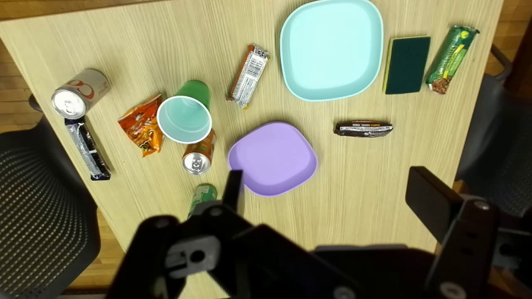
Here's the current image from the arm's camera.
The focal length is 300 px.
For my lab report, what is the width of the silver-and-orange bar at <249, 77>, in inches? 1.5 inches wide.
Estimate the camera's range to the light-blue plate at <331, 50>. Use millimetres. I'd say 581 millimetres.
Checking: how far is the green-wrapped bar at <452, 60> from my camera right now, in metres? 0.583 metres from the camera.
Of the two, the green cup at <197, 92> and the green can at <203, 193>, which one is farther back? The green can sits farther back.
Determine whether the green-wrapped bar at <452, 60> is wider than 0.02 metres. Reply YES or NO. YES
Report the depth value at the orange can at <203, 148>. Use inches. Maybe 23.4 inches.
